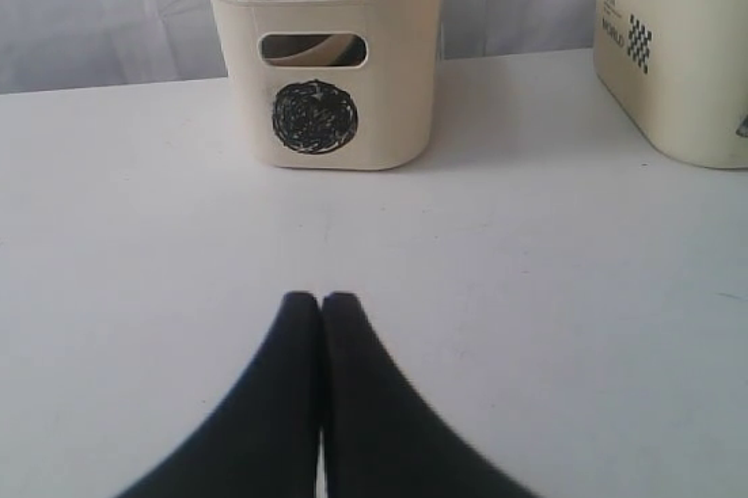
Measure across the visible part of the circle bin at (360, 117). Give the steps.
Actual size ≈ 15.6 cm
Edges: (221, 46), (435, 46)
Apparent size = 435 − 221 = 214 px
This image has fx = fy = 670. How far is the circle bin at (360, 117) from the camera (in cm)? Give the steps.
Distance = focal length × actual size / apparent size = 670 × 15.6 / 214 = 48.8 cm
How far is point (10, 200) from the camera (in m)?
0.542
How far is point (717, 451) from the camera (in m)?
0.293
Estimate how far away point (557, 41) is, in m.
0.774
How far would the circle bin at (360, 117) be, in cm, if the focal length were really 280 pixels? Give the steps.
Distance = focal length × actual size / apparent size = 280 × 15.6 / 214 = 20.4 cm
